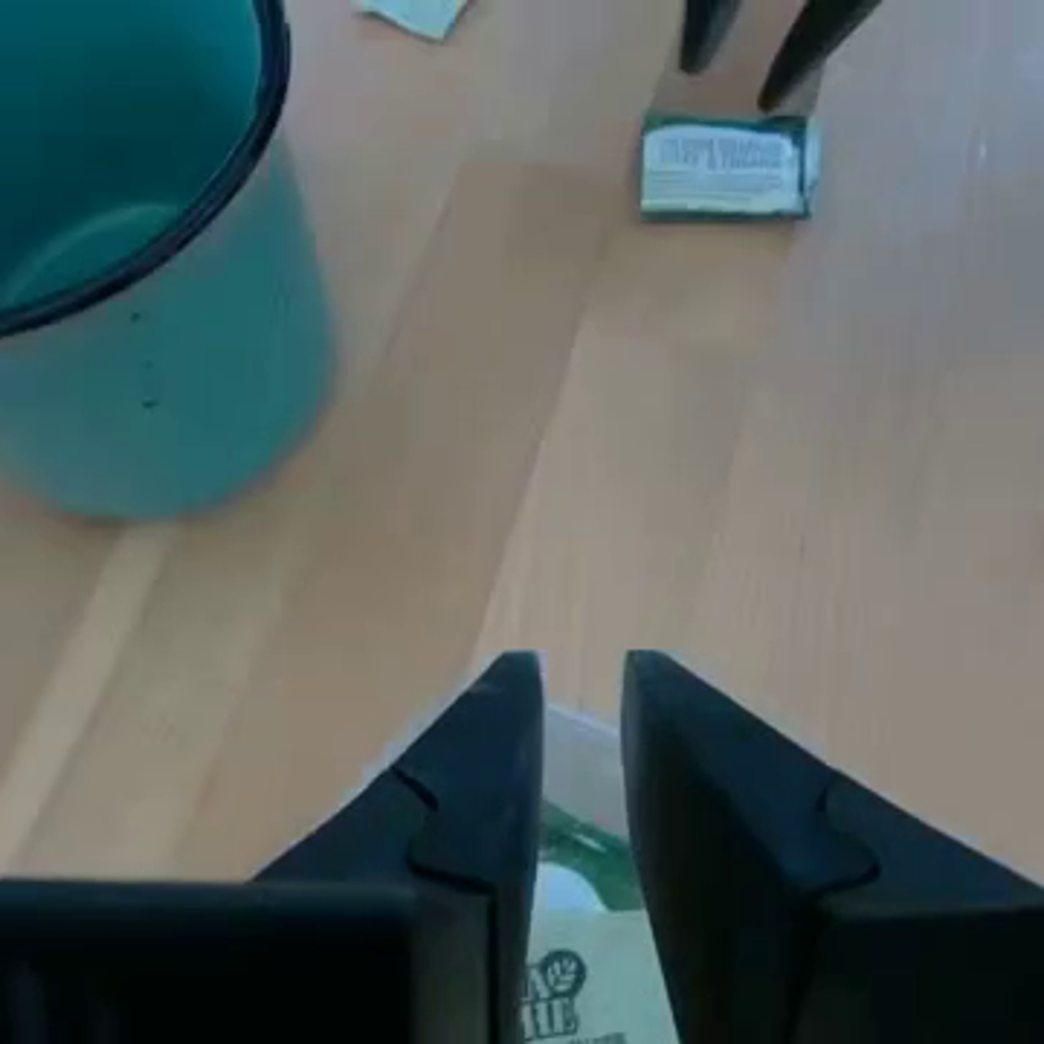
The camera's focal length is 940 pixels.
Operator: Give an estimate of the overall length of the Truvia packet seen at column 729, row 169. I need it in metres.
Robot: Maybe 0.051 metres.
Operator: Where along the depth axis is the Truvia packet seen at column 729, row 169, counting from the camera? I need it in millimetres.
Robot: 270 millimetres from the camera.
